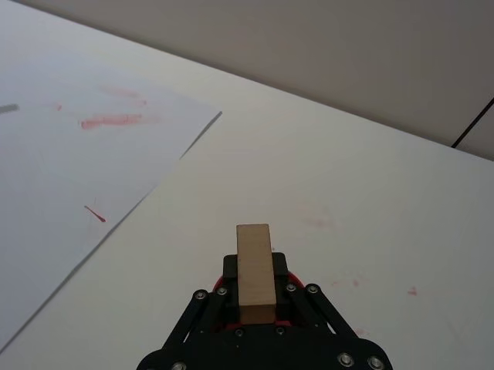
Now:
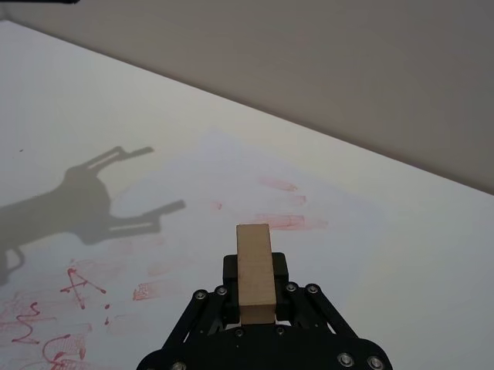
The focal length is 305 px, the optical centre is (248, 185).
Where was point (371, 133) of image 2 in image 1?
[217, 53]
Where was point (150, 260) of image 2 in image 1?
out of view
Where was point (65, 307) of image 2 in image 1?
out of view
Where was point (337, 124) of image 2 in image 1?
[188, 46]
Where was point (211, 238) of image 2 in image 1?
[44, 133]
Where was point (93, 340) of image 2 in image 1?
out of view
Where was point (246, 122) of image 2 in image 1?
[96, 42]
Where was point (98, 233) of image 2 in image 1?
out of view
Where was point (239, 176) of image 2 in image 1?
[81, 85]
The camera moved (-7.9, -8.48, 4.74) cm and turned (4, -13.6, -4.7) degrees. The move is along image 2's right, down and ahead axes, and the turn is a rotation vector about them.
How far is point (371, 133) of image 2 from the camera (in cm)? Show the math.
Same point in image 1: (217, 53)
Lens distortion: small
With the camera's turn undone = (217, 53) rotated by (-4, 13.6, 4.7) degrees = (299, 78)
Disparity in x = 299 - 371 = -72 px
Pixels from centre = 299 - 248 = 51 px
Depth = (focal length * move right - pixels from centre * move ahead) / disparity = (305 * (-7.9) - 51 * 4.74) / (-72) = (-2409.5 - 241.74) / (-72) = -2651.24 / (-72) = 36.8 cm
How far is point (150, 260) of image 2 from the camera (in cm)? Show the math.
Same point in image 1: out of view, so can't triangulate
Depth ≈ 24.8 cm
